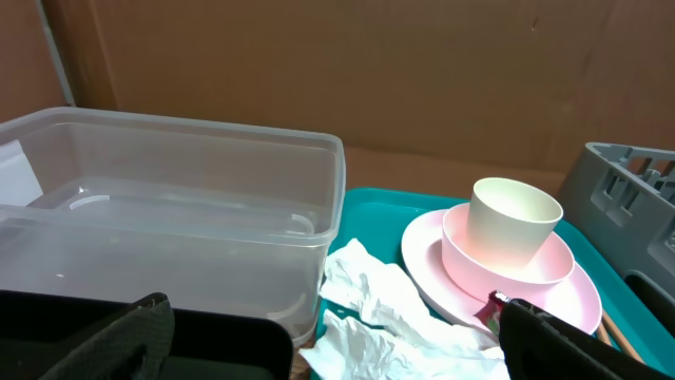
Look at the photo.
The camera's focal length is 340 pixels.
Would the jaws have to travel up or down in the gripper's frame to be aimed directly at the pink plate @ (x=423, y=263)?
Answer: down
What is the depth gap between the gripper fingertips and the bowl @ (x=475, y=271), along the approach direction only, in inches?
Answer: 6.5
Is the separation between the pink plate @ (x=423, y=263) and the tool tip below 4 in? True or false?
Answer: false
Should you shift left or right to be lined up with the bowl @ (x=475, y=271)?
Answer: right
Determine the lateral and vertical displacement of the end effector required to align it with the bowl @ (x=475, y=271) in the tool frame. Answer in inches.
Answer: 4.7 right, then 4.7 down
